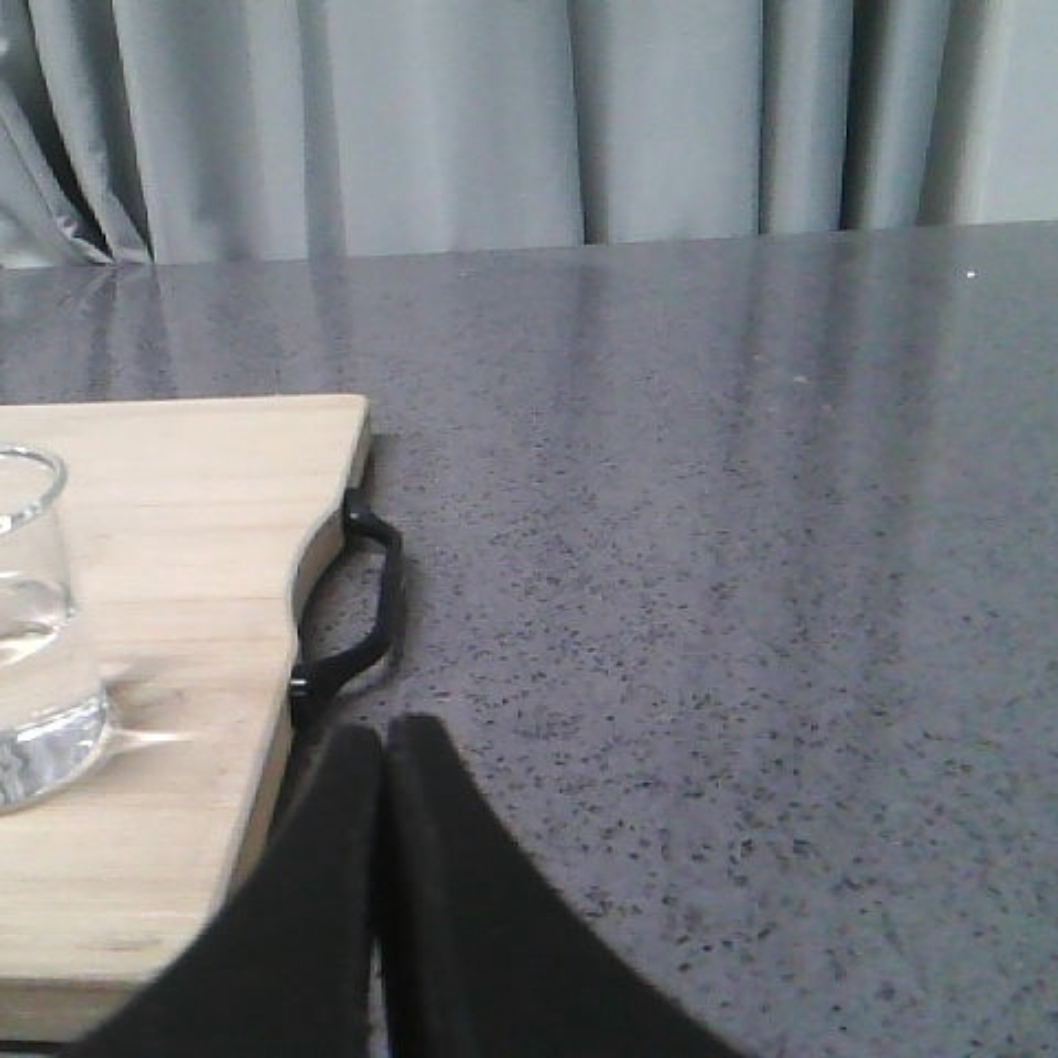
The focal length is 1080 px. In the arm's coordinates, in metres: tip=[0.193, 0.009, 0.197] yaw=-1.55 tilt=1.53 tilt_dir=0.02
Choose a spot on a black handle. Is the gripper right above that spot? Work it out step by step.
Black handle: pixel (393, 598)
Going straight down, the gripper lands: below the image
Error right in the image ≈ -0.006 m
Error up in the image ≈ 0.171 m
Image right, in the arm's axes = (cos(yaw), sin(yaw)) = (cos(-1.55), sin(-1.55)) = (0.021, -1.000)
Image up, in the arm's axes = (-sin(yaw), cos(yaw)) = (1.000, 0.021)
Move = error right × image right + error up × image up = -0.006 × (0.021, -1.000) + 0.171 × (1.000, 0.021) = (0.171, 0.010) m
Goal = tip + move = (0.193, 0.009) + (0.171, 0.010) = (0.364, 0.019) m
Length of the move = √(0.171² + 0.010²) = 0.171 m
Lined up (within 0.02 m)? 0.171 ≥ 0.02, so no
